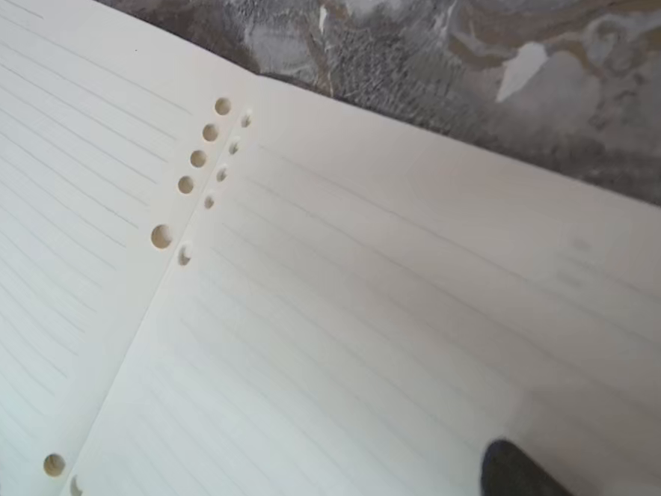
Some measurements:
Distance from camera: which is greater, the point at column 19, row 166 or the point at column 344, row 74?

The point at column 19, row 166

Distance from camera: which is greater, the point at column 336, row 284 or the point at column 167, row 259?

The point at column 167, row 259

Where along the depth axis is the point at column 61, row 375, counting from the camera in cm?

17.0 centimetres

